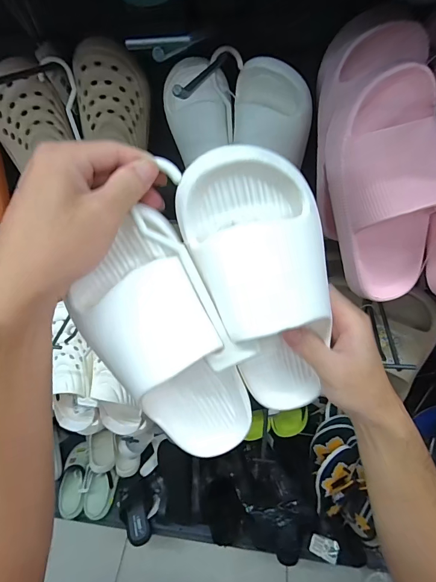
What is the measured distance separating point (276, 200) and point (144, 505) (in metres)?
1.427

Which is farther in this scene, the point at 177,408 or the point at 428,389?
the point at 428,389

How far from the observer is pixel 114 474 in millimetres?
1423

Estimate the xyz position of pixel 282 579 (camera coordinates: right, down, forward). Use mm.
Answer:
(245, 1091, 1330)

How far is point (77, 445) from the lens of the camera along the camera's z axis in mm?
1549

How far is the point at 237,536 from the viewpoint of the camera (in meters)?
1.257

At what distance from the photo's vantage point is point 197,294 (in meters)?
0.261

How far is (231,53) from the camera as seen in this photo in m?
0.459

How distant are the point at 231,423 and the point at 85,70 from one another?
1.691 feet

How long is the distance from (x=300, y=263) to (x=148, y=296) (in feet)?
0.382

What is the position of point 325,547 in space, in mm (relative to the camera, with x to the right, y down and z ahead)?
(372, 887, 1218)

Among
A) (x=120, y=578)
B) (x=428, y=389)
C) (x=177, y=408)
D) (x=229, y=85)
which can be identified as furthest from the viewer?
(x=120, y=578)

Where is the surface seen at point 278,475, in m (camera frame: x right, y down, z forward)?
(0.224, 0.682, 1.305)

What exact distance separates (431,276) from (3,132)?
621 millimetres

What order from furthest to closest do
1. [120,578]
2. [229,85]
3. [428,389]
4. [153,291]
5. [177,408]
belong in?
[120,578] > [428,389] > [229,85] > [177,408] > [153,291]

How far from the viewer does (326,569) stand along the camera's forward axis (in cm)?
129.1

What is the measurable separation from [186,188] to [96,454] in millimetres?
1462

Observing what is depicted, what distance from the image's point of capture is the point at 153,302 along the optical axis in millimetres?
262

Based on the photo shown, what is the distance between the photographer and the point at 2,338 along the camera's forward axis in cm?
19.6

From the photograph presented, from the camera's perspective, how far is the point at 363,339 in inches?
12.12

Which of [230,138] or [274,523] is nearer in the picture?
[230,138]

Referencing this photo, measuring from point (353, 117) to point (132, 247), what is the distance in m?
0.242
